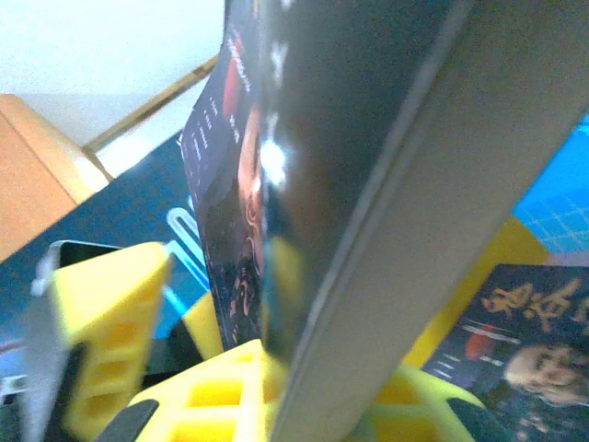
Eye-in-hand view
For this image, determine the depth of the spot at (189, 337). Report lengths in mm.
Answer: around 184 mm
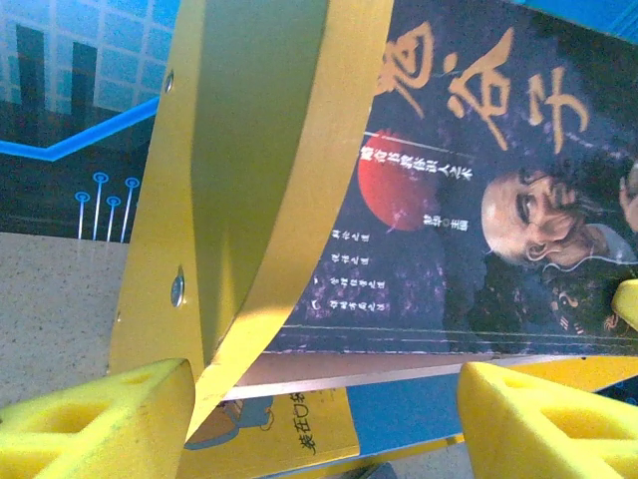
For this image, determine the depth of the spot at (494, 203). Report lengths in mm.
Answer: around 160 mm
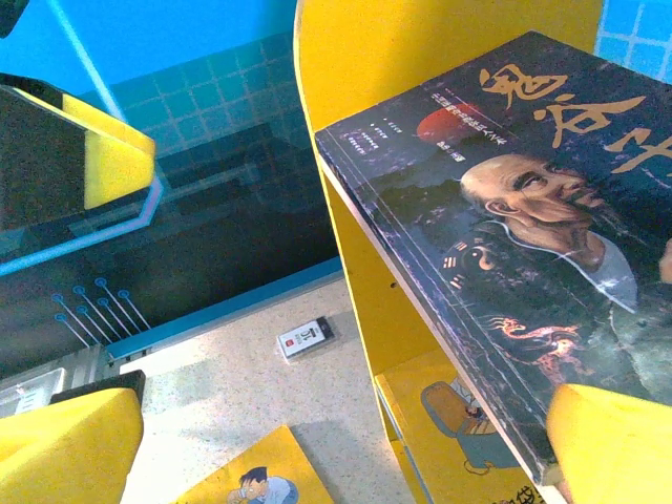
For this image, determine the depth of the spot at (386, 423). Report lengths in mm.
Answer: around 476 mm
